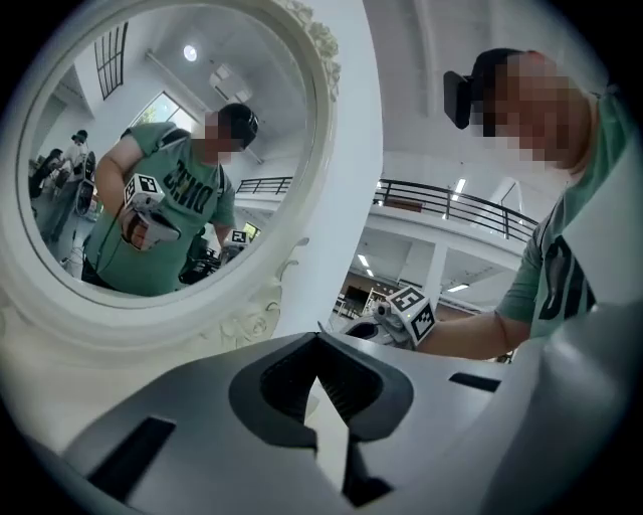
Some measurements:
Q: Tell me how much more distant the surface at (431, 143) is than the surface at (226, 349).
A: 2821 mm
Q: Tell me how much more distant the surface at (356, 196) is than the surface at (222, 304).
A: 424 mm
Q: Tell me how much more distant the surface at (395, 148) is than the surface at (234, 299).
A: 3474 mm
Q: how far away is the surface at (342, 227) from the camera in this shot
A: 579 mm
